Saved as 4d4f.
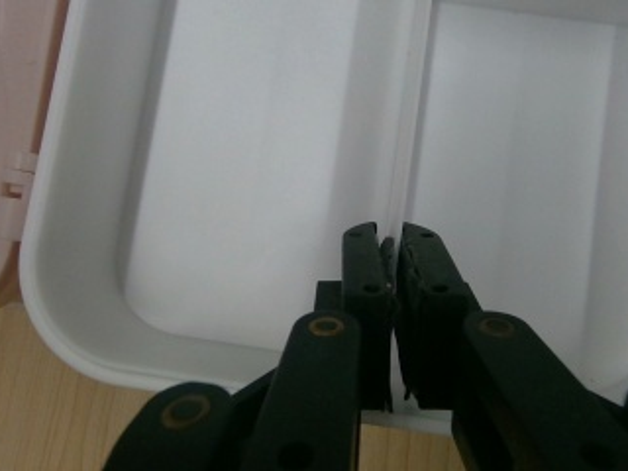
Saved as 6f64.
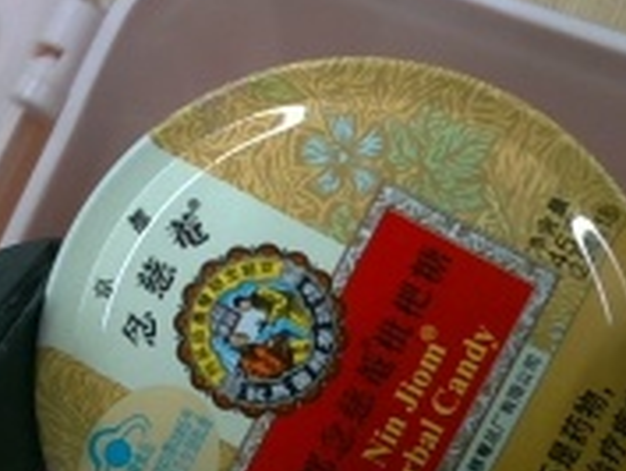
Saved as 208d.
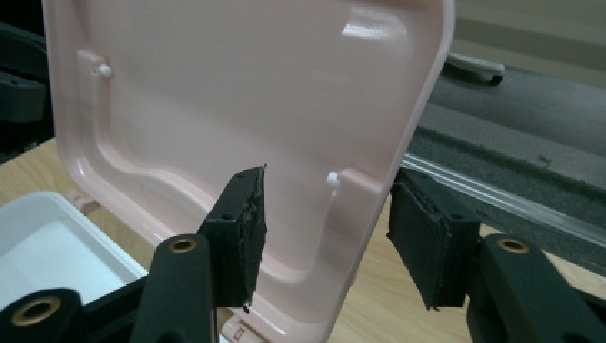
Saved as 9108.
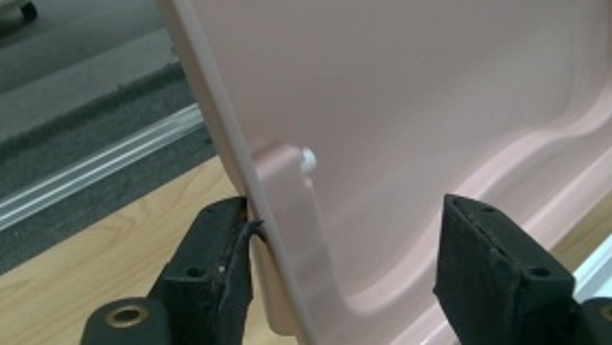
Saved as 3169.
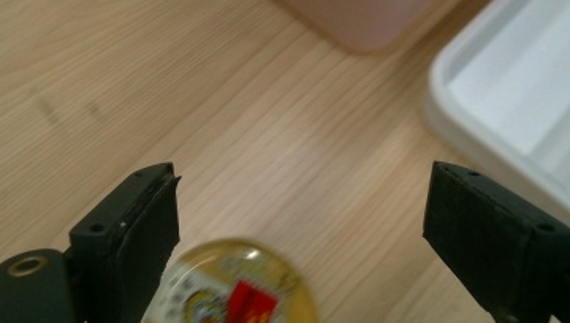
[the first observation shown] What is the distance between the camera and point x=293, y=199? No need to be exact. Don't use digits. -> One hundred eighty millimetres.
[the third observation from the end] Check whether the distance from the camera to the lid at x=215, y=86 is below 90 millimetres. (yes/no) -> No.
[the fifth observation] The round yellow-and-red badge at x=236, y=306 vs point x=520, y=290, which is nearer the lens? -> Point x=520, y=290.
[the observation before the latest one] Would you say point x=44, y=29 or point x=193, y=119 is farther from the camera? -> Point x=44, y=29.
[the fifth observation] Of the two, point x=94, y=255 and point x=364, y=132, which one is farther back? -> Point x=364, y=132.
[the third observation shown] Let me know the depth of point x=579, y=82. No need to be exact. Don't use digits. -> One thousand thirty-six millimetres.
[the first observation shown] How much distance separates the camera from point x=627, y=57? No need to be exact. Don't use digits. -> One hundred seventy-seven millimetres.
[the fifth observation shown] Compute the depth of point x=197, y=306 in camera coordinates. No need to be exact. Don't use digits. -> One hundred thirty-two millimetres.
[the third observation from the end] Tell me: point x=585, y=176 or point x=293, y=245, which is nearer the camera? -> Point x=293, y=245.
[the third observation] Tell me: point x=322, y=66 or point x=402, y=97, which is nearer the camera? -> Point x=402, y=97.
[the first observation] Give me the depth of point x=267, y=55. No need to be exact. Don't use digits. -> One hundred eighty-six millimetres.
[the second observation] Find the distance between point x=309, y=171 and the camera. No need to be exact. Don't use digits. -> Seventy-four millimetres.
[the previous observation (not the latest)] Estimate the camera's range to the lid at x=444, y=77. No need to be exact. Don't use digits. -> One hundred seventy millimetres.
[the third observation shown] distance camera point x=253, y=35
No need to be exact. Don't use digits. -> One hundred forty millimetres.
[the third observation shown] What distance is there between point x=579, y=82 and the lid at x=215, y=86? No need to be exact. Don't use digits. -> One thousand three hundred thirty-one millimetres.
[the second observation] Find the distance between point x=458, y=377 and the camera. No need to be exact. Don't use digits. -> Seventy-four millimetres.
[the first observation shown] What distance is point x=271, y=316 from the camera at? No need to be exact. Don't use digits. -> One hundred seventy-six millimetres.
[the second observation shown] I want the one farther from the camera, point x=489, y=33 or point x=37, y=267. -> Point x=489, y=33.
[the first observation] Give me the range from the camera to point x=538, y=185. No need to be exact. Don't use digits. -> One hundred seventy-seven millimetres.
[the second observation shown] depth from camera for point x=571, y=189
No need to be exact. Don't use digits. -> Seventy-four millimetres.
